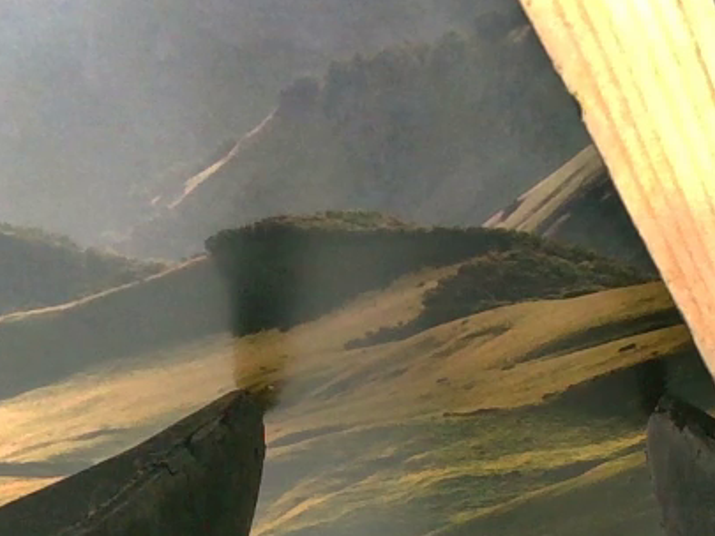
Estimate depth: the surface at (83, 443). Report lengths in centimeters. 16.4
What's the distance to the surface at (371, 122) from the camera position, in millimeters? 114
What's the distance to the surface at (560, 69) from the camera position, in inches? 4.1
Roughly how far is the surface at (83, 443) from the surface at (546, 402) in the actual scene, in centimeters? 9.5
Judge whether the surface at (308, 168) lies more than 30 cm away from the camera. no
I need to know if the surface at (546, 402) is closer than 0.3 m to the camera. yes
